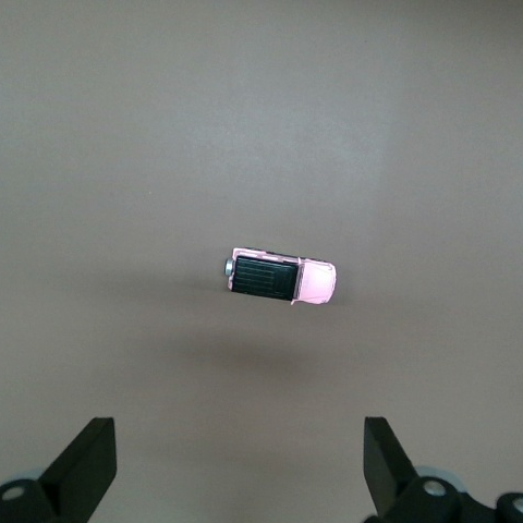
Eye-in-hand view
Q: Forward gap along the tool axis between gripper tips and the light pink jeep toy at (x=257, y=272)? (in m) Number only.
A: 0.309
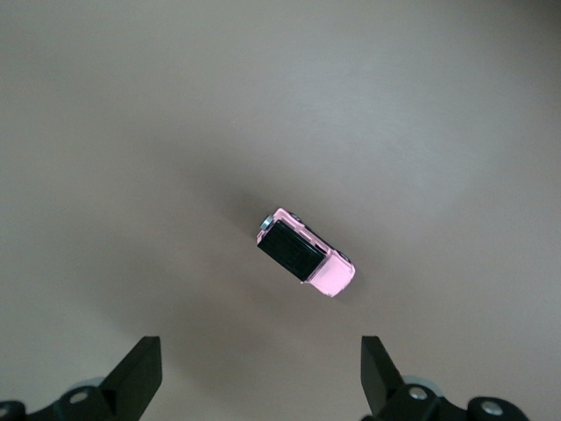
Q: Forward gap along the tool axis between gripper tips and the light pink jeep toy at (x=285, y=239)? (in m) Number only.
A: 0.223
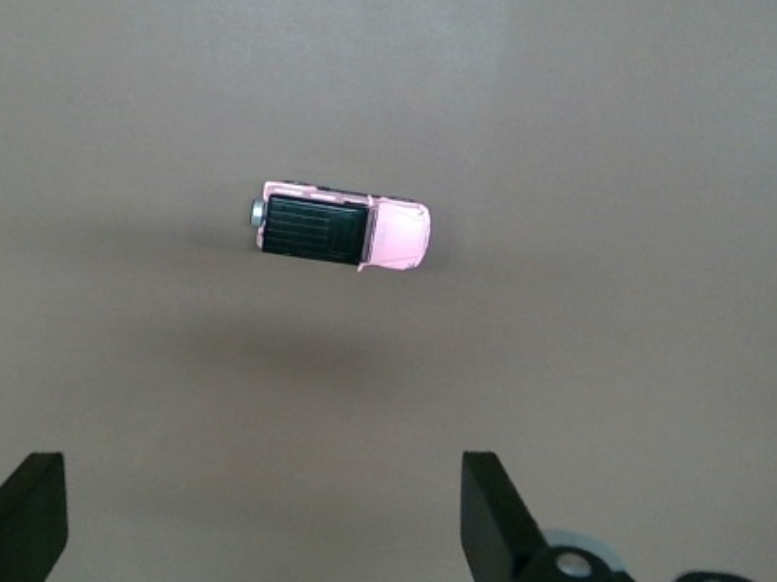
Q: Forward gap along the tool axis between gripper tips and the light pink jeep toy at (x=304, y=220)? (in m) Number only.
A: 0.307
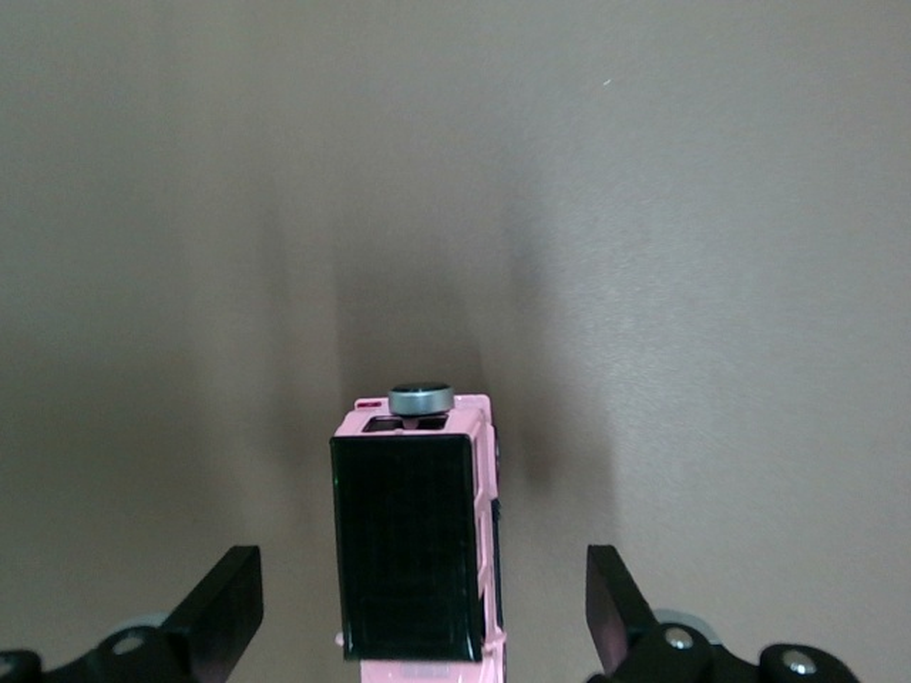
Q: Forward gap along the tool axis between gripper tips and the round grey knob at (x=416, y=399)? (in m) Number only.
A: 0.011
